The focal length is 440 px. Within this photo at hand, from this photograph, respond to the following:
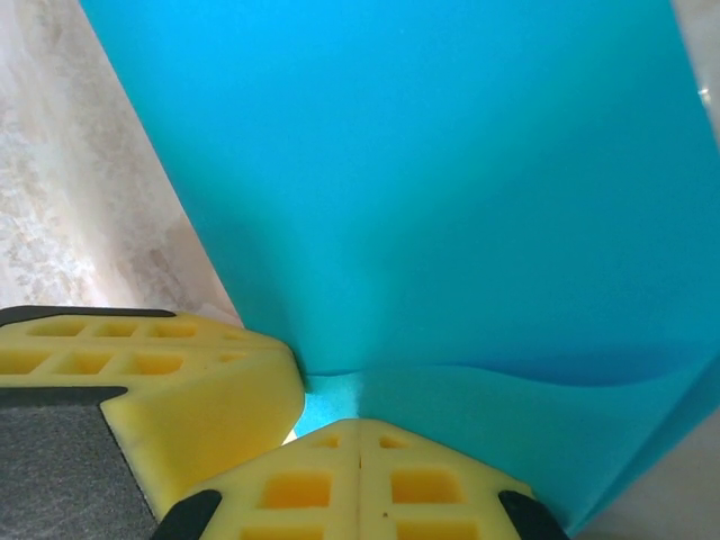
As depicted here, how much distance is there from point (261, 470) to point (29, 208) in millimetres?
219

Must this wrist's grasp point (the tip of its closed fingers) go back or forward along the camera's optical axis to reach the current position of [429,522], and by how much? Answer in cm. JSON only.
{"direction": "back", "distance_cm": 3.6}

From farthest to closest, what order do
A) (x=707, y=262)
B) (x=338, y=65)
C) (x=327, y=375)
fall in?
(x=327, y=375)
(x=338, y=65)
(x=707, y=262)

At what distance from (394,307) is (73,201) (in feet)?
0.493

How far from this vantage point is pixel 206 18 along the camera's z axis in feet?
0.258

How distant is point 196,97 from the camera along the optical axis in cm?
9.0

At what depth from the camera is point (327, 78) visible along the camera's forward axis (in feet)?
0.217

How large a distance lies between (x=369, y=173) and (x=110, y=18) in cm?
8.0

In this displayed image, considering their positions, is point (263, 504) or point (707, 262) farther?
point (263, 504)

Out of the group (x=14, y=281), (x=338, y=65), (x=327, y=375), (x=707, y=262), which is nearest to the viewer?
(x=707, y=262)

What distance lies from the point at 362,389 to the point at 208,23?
74 mm

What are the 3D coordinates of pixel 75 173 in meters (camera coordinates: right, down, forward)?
(-0.100, -0.036, 0.154)

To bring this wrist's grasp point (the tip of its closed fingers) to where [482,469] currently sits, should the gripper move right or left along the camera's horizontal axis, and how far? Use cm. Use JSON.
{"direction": "right", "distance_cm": 1.8}

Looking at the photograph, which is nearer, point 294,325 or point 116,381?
point 116,381

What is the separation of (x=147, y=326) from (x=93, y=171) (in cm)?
7.4

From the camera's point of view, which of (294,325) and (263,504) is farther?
(294,325)

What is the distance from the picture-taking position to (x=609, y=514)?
6.0cm

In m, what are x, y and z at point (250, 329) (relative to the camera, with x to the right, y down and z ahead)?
(-0.027, 0.013, 0.108)

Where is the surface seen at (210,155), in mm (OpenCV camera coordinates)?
(-32, -25, 94)

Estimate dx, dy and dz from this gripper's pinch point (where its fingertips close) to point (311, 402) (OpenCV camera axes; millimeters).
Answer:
(-12, -6, 10)

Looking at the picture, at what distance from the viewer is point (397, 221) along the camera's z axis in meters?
0.068

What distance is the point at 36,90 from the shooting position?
0.151m

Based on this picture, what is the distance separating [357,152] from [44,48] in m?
0.126

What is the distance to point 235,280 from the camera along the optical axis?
105mm

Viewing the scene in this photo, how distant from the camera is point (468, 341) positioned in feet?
0.219

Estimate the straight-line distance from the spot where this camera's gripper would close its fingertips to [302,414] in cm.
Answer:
2.0

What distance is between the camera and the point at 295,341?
9.7 cm
